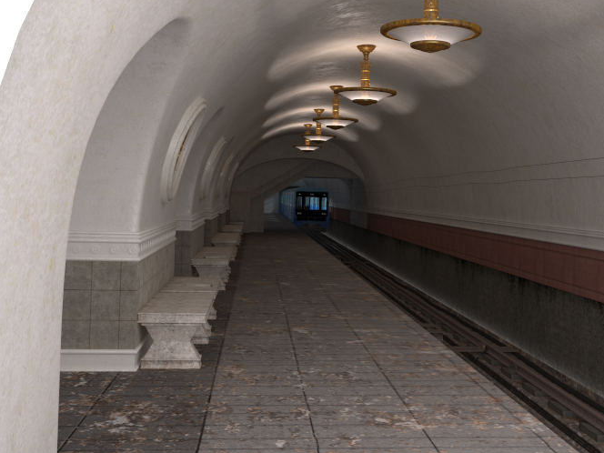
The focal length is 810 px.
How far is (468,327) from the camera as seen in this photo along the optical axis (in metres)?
16.5

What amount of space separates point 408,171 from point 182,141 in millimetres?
14950

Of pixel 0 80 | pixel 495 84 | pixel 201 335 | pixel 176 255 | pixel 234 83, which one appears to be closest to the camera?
pixel 0 80

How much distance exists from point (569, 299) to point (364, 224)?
2210 cm

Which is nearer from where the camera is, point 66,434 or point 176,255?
point 66,434

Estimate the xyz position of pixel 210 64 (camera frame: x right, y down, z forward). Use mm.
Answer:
(-906, -1612, 7992)

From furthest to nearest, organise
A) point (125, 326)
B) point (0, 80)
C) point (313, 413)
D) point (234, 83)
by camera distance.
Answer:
point (234, 83) > point (125, 326) > point (313, 413) > point (0, 80)

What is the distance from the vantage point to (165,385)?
6829 mm

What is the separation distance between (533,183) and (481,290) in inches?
163

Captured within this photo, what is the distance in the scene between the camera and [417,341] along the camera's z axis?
29.7 ft

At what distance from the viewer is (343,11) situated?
9.93m

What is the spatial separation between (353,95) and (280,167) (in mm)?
20330

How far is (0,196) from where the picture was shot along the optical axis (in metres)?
3.27

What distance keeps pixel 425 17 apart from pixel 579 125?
11.5 feet

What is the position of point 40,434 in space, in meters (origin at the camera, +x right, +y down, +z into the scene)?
(-1.31, 1.04, 4.22)

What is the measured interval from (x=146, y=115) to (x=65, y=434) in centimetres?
281

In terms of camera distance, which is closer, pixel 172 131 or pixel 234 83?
pixel 172 131

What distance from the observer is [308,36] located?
11.0 meters

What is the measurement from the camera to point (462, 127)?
15.3 metres

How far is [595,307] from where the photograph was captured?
429 inches

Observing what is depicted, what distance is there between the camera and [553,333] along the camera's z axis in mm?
12452

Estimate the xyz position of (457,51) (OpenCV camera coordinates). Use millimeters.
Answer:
(2275, -2568, 11613)

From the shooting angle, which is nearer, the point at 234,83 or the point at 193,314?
the point at 193,314
